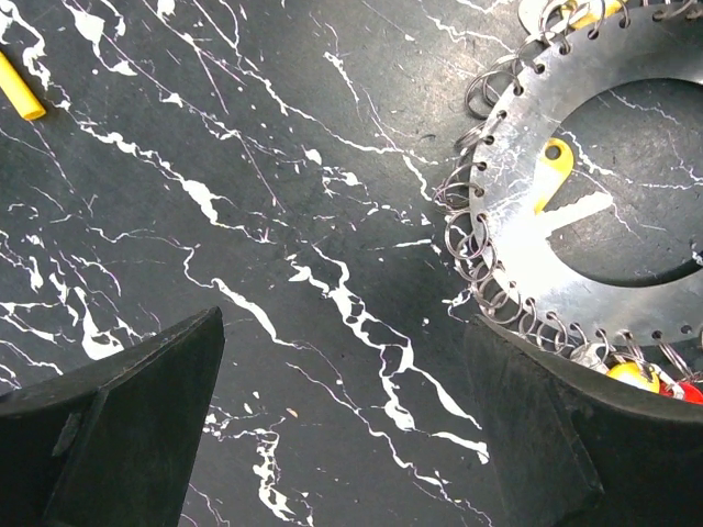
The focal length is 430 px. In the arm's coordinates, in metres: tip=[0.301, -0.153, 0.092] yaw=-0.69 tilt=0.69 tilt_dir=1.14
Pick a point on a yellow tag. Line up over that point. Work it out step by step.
Yellow tag: pixel (555, 165)
Where the gripper would land: (372, 272)
Gap right in the image ~ 0.081 m
Gap up in the image ~ 0.054 m
Image right, in the arm's axes = (cos(yaw), sin(yaw)) = (cos(-0.69), sin(-0.69)) = (0.771, -0.637)
Image up, in the arm's axes = (-sin(yaw), cos(yaw)) = (0.637, 0.771)
Move = gap right * image right + gap up * image up = 0.081 * (0.771, -0.637) + 0.054 * (0.637, 0.771) = (0.097, -0.010) m
Goal = tip + move = (0.301, -0.153) + (0.097, -0.010) = (0.398, -0.163) m
Distance to move = sqrt(0.097**2 + (-0.010)**2) = 0.098 m
Lined up before moving (within 0.02 m)? 0.098 >= 0.02, so no
